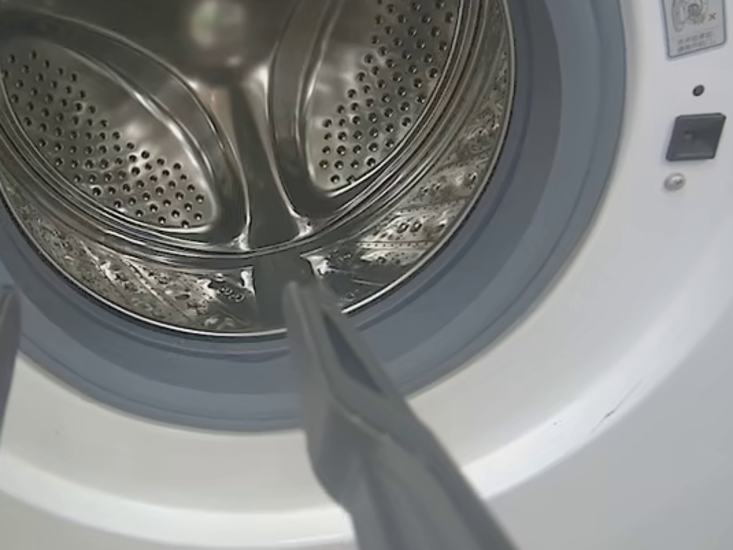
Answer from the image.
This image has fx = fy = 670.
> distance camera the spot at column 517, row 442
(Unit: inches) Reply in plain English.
Looking through the camera, the spot at column 517, row 442 is about 17.8 inches away.
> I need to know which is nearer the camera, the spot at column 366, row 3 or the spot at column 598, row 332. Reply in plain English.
Comparing how far the spot at column 366, row 3 and the spot at column 598, row 332 are from the camera, the nearer is the spot at column 598, row 332.
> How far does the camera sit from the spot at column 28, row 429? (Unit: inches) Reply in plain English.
The spot at column 28, row 429 appears at a camera distance of 15.0 inches.
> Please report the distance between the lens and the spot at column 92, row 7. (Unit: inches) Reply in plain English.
The spot at column 92, row 7 is at a depth of 24.2 inches.
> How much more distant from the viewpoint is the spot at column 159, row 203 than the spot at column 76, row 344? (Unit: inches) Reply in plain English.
Relative to the spot at column 76, row 344, the spot at column 159, row 203 is further back by 15.0 inches.
